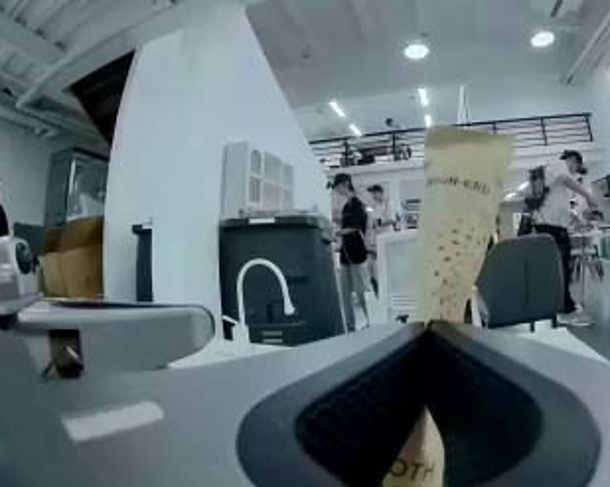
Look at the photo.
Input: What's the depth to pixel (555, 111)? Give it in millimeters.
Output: 4335 mm
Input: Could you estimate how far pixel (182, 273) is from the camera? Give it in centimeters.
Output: 143.8 cm
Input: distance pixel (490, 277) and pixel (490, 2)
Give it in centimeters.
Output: 552.6 cm
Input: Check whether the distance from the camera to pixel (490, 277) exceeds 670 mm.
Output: yes
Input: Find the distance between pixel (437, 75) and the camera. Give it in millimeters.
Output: 5180 mm
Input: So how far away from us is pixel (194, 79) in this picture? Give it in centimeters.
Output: 147.6 cm
